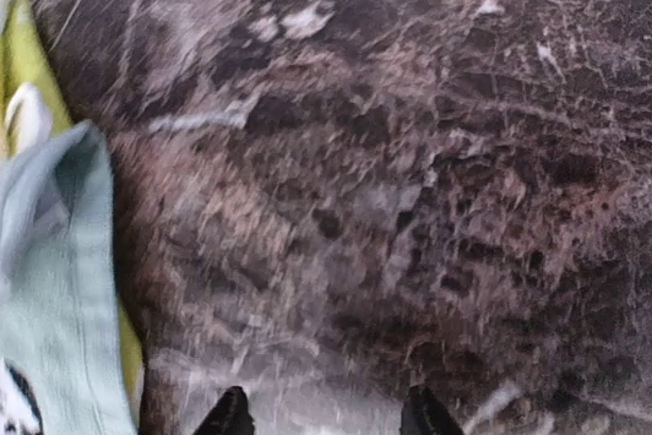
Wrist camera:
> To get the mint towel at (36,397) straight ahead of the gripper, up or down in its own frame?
down
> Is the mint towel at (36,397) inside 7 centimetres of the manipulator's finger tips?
no
